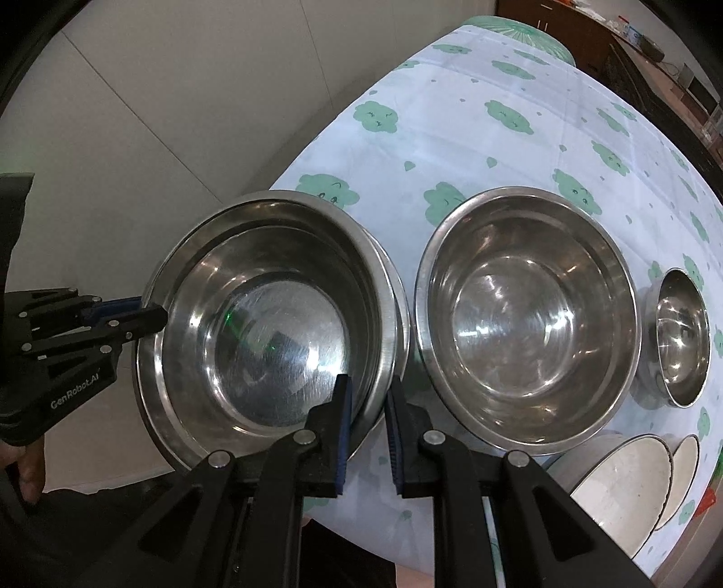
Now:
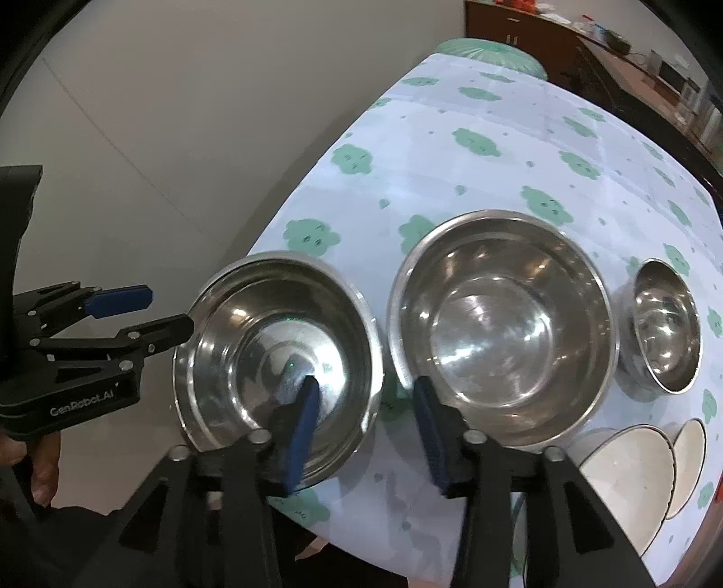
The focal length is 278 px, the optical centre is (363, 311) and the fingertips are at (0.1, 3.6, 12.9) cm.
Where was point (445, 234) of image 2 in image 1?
[481, 205]
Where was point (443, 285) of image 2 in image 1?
[471, 260]
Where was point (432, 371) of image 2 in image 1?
[452, 352]
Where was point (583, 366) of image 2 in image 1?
[603, 364]
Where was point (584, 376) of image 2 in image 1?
[604, 375]
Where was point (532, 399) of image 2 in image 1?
[549, 392]
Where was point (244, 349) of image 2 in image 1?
[229, 311]
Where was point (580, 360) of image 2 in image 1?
[599, 358]
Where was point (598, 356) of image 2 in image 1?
[620, 357]
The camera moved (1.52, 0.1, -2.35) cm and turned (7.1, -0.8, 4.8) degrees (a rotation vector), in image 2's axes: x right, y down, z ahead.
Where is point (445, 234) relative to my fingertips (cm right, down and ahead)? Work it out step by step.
Match in image 1: (481, 205)
Lens distortion: too large to triangulate
Depth ≈ 19.2 cm
Right of the camera ≈ 6.0 cm
Down from the camera ≈ -5.7 cm
Offset = (right, down, depth) − fingertips = (6.0, -5.7, 19.2) − (0.1, 3.6, 12.9) = (5.9, -9.3, 6.3) cm
Between the fingers? no
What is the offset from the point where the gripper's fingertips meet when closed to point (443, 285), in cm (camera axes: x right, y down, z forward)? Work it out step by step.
Match in image 1: (471, 260)
Lens distortion: too large to triangulate
Depth ≈ 22.2 cm
Right of the camera ≈ 6.6 cm
Down from the camera ≈ -2.2 cm
Offset = (right, down, depth) − fingertips = (6.6, -2.2, 22.2) − (0.1, 3.6, 12.9) = (6.5, -5.8, 9.3) cm
Between the fingers? no
